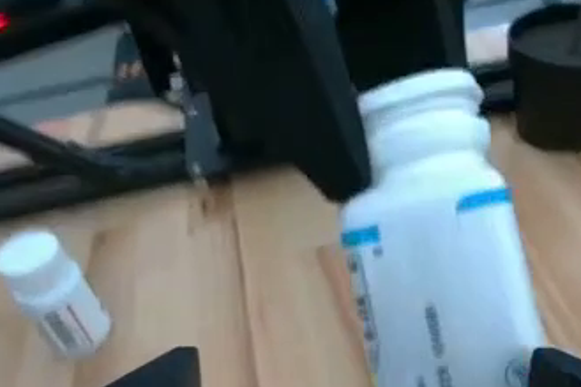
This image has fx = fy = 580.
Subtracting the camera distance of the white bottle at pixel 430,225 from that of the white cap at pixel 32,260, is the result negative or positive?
Positive
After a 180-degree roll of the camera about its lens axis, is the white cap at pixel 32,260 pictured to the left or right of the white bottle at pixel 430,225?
Right
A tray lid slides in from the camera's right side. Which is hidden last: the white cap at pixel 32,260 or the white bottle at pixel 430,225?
The white cap
